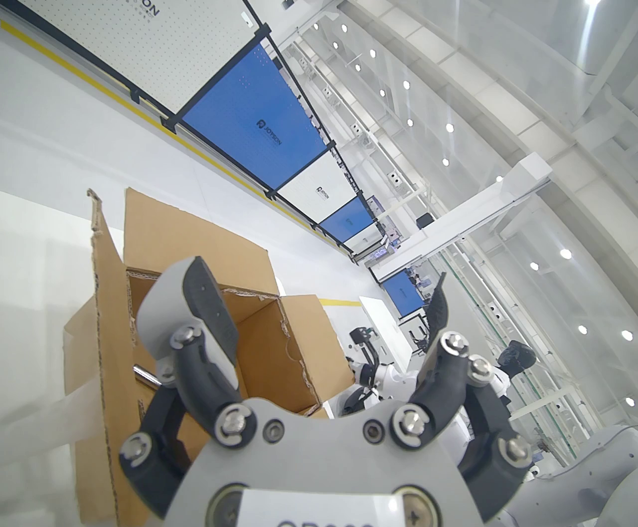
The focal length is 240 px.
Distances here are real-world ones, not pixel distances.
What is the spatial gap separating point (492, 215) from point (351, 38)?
568.7 cm

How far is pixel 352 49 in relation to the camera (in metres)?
5.943

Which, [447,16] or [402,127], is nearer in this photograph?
[447,16]

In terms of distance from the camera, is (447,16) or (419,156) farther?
(419,156)

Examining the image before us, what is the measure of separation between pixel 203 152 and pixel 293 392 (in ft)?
7.816

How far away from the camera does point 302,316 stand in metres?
0.554

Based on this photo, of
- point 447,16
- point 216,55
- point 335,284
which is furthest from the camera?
point 447,16

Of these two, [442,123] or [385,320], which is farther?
[442,123]

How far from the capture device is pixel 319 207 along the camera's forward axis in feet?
11.898

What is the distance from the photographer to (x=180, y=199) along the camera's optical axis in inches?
61.87

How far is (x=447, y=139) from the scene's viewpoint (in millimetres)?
5294

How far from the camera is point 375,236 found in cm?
523.8

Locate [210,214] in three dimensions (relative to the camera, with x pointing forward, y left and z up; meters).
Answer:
(1.778, 0.865, 0.372)

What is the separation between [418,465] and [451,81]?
6270mm

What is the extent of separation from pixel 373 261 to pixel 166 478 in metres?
5.881

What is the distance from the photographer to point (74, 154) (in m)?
1.058

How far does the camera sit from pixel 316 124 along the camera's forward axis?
2.497 metres

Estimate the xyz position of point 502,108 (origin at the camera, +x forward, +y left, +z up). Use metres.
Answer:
(4.123, -3.246, 2.850)

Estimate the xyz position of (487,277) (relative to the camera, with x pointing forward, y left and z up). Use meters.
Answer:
(6.062, -4.211, -0.371)

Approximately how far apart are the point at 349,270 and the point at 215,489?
458.9cm

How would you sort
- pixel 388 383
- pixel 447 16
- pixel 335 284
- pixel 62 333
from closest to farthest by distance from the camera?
pixel 62 333 < pixel 388 383 < pixel 335 284 < pixel 447 16

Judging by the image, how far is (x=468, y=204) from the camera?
4547mm

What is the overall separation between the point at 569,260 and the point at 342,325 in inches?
190.85
